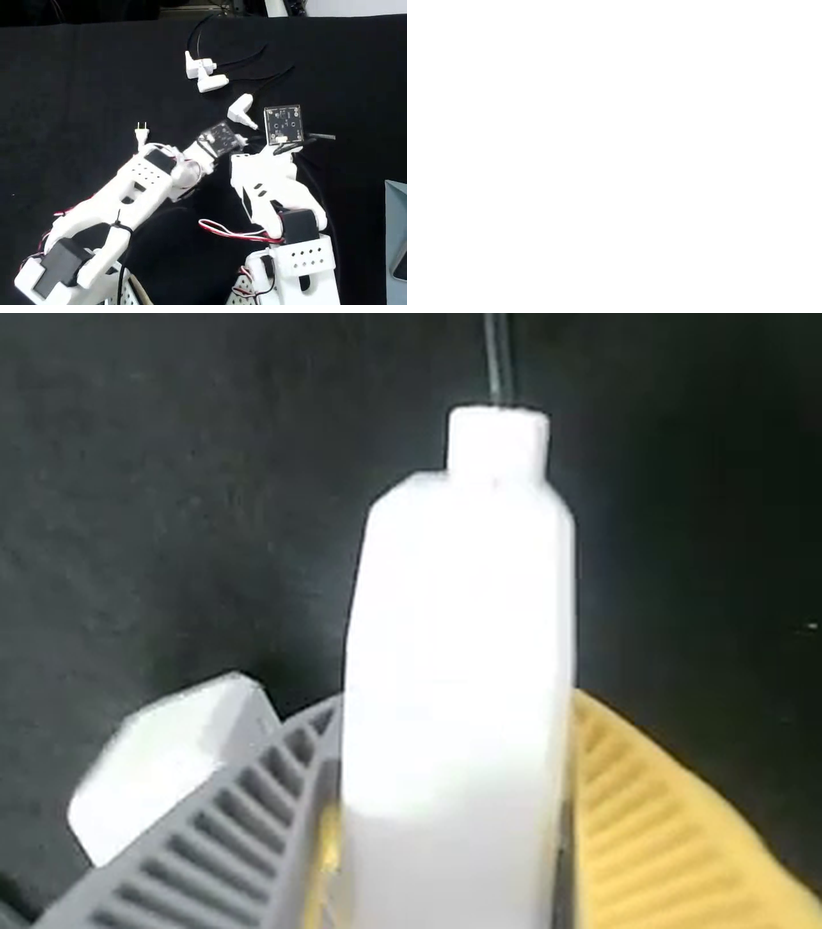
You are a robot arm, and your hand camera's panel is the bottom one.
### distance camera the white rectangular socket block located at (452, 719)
9.9 cm

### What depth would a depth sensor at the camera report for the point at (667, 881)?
9.5 cm

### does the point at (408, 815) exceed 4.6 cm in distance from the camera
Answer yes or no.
yes

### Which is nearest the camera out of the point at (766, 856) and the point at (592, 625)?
the point at (766, 856)

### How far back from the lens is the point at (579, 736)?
11.8 cm

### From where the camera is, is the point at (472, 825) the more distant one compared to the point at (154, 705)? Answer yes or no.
no

